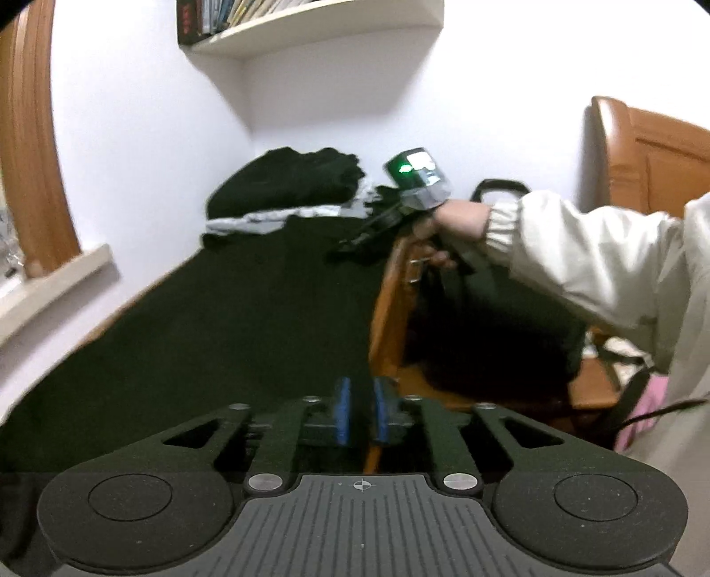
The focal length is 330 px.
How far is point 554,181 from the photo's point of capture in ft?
2.37

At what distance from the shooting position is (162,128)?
0.49 metres

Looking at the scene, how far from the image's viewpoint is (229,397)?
23.3cm

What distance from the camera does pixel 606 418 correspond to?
48.0 centimetres

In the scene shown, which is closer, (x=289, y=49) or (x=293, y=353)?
(x=293, y=353)

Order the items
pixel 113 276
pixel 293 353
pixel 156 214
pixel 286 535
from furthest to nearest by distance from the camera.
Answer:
pixel 156 214 > pixel 113 276 > pixel 293 353 > pixel 286 535

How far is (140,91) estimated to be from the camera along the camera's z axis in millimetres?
410

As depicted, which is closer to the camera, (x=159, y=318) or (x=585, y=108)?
(x=159, y=318)

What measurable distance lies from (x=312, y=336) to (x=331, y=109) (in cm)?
67.6

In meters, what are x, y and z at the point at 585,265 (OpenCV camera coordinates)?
(0.235, -0.041, 0.297)

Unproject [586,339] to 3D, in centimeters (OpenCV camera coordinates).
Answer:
(48.6, 7.6, 61.0)

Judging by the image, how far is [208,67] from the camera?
1.876ft

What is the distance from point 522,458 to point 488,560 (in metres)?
0.03

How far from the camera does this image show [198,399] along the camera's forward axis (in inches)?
9.09

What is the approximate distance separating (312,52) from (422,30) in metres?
0.28

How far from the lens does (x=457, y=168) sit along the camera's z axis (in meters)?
0.76

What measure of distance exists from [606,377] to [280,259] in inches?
25.89

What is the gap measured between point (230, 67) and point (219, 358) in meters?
0.79

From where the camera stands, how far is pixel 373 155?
78.2 centimetres

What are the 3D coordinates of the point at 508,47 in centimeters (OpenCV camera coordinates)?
(35.1, -62.6, 57.3)

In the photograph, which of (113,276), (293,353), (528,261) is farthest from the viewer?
(113,276)

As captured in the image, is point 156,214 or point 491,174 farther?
point 491,174

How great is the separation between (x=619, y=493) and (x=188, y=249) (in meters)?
0.71
